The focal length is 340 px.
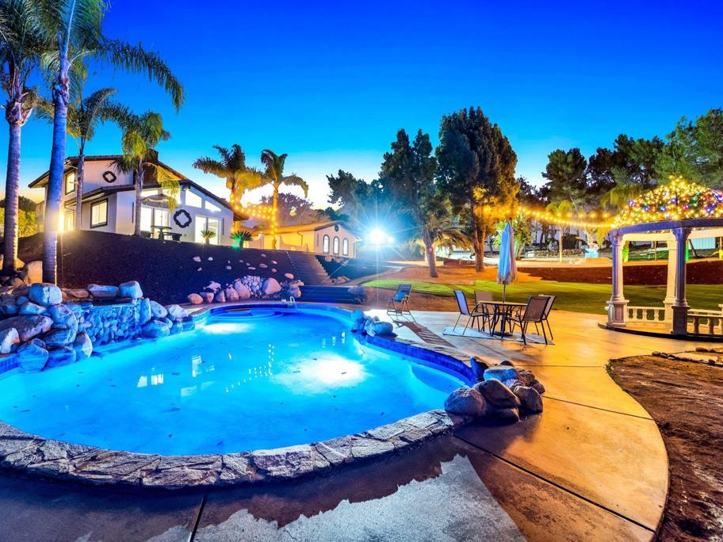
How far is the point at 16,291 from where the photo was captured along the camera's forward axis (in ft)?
24.6

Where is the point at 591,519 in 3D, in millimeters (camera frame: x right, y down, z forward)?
(1358, 1466, 2043)

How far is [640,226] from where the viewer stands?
8729mm

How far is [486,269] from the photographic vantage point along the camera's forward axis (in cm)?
2717

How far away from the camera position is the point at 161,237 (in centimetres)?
2082

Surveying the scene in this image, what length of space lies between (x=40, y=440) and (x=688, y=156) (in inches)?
1406

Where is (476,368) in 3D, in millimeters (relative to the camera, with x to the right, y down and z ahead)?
(1646, 1387, 4911)

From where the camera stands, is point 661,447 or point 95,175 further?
point 95,175

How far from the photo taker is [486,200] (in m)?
24.1

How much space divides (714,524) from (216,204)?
27.9 meters

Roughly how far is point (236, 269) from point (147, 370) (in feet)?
37.5

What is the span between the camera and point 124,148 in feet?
57.8

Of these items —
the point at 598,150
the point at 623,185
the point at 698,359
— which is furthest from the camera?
the point at 598,150

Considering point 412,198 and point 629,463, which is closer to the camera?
point 629,463

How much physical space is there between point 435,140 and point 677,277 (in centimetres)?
1905

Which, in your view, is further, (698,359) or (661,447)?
(698,359)

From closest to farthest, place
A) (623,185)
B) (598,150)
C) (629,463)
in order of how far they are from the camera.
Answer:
(629,463), (623,185), (598,150)

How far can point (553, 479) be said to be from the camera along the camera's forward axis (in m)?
2.43

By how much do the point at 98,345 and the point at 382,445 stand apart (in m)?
8.03

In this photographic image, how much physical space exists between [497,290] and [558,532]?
19086mm

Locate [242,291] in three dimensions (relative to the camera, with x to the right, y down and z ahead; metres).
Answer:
(-5.41, 0.95, 15.35)

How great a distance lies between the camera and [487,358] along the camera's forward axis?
5.80 meters

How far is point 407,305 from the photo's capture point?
12625 millimetres
